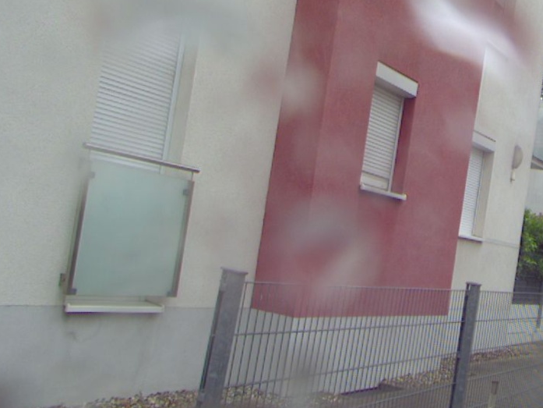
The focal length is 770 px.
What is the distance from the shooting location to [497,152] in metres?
11.7

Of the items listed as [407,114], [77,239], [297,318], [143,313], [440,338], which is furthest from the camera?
[440,338]

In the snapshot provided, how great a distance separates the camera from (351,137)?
25.0 ft

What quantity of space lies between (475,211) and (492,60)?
7.32 ft

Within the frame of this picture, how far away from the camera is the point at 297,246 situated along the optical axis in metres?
7.25

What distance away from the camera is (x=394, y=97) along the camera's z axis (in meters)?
8.45

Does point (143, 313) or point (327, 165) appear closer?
point (143, 313)

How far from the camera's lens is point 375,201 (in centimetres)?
808

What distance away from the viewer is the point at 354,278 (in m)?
7.92

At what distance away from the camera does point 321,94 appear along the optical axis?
7.29m

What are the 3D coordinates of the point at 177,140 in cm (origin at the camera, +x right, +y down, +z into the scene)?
(-76, -51, 674)

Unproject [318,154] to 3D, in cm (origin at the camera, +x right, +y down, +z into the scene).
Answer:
(44, -45, 726)

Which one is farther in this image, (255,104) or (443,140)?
(443,140)

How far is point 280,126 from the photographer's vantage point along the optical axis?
7539mm

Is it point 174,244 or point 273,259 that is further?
point 273,259

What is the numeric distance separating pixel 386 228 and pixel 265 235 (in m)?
1.54

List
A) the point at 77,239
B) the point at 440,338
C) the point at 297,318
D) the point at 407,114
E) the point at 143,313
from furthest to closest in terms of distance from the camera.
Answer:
the point at 440,338, the point at 407,114, the point at 297,318, the point at 143,313, the point at 77,239

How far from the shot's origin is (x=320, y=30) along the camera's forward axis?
24.2 feet

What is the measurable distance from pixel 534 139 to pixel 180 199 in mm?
8210

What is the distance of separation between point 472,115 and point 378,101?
203cm

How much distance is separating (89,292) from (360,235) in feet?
9.46

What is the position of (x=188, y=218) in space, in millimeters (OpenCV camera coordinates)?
(-661, 111, 6612)

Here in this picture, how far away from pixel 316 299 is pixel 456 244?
3.07 m
